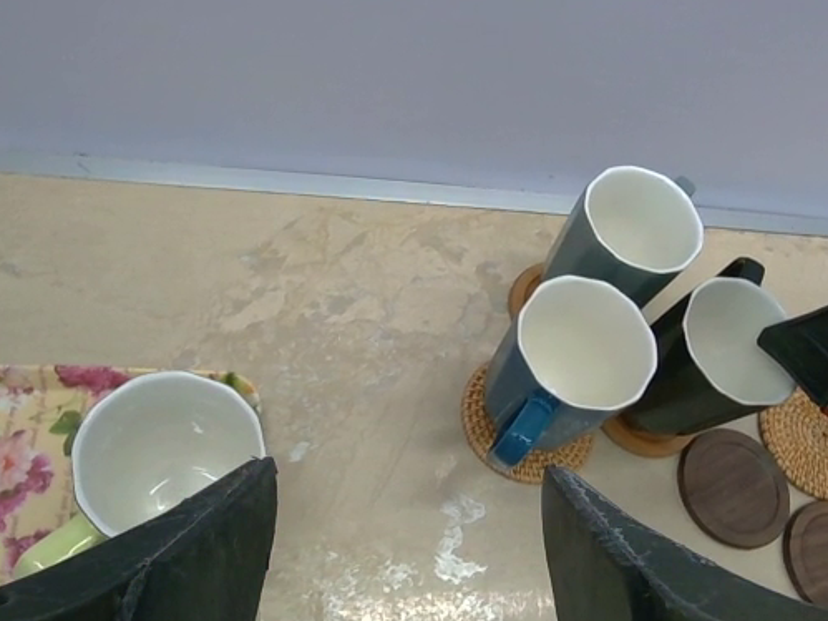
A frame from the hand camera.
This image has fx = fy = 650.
Splitting the photo down the middle, which half would be wrong to throw away if the black cup is needed, left or right?
1. left
2. right

2

Nudging the orange coaster at pixel (649,445) so it sits further from the image's vertical centre line means moving it which way, left or right?
1. left
2. right

2

Would the black cup be right of centre in a horizontally flipped copy of this image?
1. yes
2. no

2

